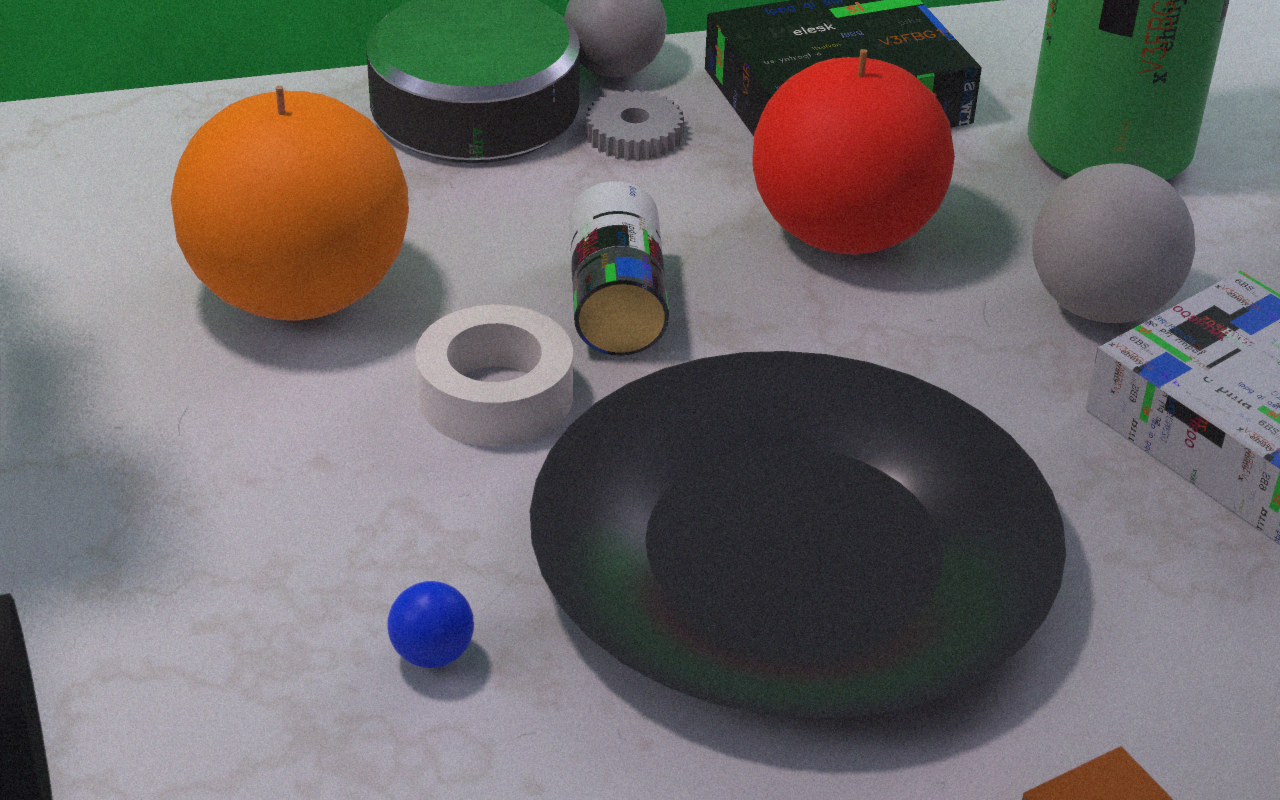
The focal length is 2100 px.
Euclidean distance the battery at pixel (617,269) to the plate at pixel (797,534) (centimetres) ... 12.0
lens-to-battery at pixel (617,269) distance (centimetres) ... 72.3
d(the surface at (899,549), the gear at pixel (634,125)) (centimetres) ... 25.1
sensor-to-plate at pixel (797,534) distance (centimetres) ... 66.5
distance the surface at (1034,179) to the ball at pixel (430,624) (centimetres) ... 34.7
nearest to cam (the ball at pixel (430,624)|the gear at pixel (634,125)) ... ball
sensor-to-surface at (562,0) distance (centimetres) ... 120.5
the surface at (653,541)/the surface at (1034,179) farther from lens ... surface at (1034,179)
